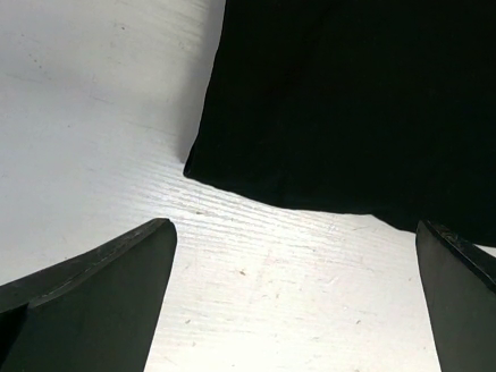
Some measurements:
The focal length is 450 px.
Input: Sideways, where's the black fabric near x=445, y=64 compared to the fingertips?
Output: right by 3.3 inches
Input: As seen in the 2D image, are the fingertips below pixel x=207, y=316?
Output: no
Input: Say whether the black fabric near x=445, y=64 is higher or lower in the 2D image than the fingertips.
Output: higher
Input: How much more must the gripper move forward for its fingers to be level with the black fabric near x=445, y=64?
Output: 5.2 inches
